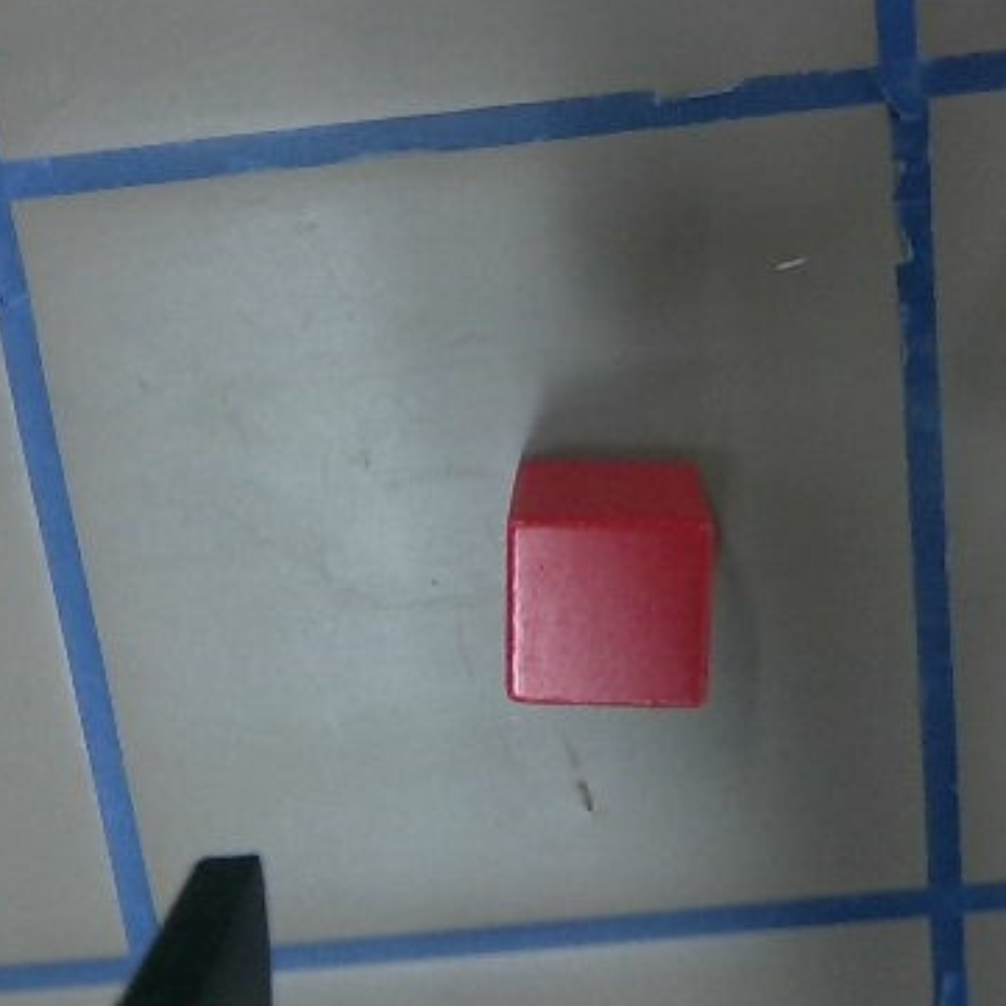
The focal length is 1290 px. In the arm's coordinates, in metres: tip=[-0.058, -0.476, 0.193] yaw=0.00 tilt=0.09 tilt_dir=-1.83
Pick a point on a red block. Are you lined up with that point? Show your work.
Red block: at (608, 536)
Spot straight below the gripper: (622, 533)
Gap right in the image: about -0.003 m
Gap up in the image: about -0.001 m
Image right, in the arm's axes = (cos(yaw), sin(yaw)) = (cos(0.00), sin(0.00)) = (1.000, 0.000)
Image up, in the arm's axes = (-sin(yaw), cos(yaw)) = (0.000, 1.000)
Move = gap right * image right + gap up * image up = -0.003 * (1.000, 0.000) + (-0.001) * (0.000, 1.000) = (-0.003, -0.001) m
New position = tip + move = (-0.058, -0.476) + (-0.003, -0.001) = (-0.061, -0.477) m
Length of the move = sqrt((-0.003)^2 + (-0.001)^2) = 0.003 m
Lined up (within 0.02 m)? 0.003 < 0.02, so yes
